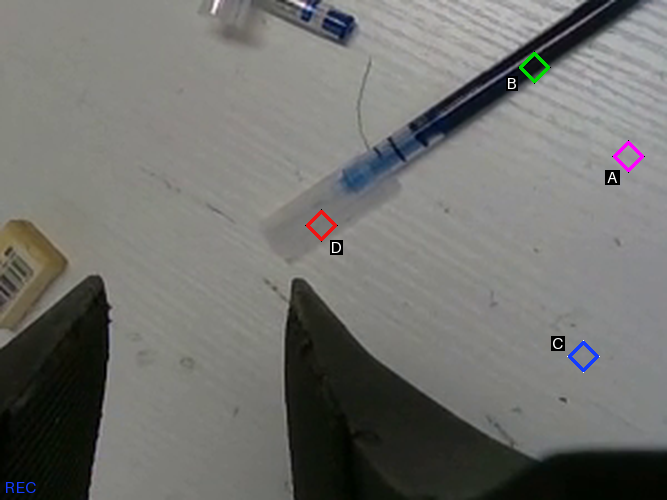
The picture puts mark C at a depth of 26.5 cm.
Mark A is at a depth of 26.0 cm.
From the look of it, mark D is 27.8 cm from the camera.
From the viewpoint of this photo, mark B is 26.1 cm away.
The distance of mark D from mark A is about 9.2 cm.
